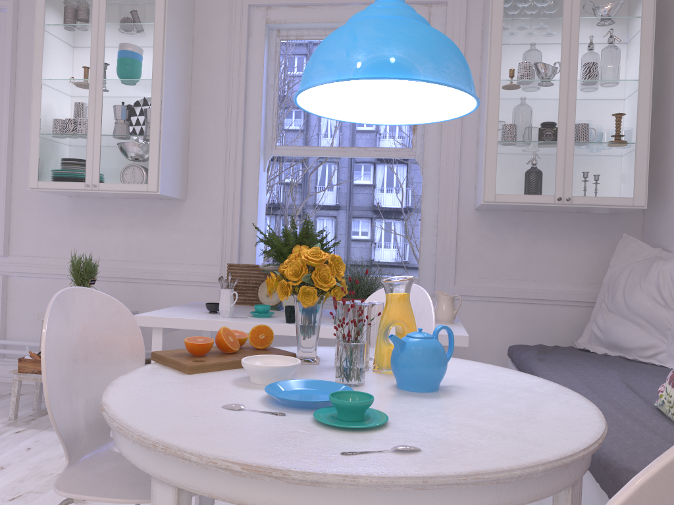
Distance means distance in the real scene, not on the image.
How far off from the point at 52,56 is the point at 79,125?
446 millimetres

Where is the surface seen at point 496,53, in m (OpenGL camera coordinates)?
(0.84, 1.05, -3.07)

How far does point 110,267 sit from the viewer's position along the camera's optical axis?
12.4ft

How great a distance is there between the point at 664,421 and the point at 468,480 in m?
1.14

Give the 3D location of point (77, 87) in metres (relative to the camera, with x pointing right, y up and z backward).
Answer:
(-1.51, 0.96, -3.40)

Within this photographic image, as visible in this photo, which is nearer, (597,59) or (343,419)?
(343,419)

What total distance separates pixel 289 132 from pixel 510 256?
1.59m

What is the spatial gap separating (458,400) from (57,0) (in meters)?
3.36

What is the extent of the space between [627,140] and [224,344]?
2392 mm

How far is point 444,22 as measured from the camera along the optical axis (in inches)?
139

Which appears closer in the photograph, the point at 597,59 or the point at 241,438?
the point at 241,438

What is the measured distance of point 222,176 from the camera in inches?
145

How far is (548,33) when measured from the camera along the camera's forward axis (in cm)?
303

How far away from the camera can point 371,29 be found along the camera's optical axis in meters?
1.58

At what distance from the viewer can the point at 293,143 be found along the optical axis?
377 cm

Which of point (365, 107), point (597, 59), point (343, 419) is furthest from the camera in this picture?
point (597, 59)

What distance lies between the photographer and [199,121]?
3707 millimetres

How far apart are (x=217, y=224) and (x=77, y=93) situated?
110 centimetres

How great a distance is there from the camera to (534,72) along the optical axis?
3.04 meters

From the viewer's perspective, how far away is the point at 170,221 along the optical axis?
12.3 ft

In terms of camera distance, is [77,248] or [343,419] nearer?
[343,419]

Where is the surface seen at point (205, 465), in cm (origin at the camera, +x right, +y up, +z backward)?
(-21, -33, -92)

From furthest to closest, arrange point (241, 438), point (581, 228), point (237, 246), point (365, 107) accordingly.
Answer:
point (237, 246) > point (581, 228) > point (365, 107) > point (241, 438)
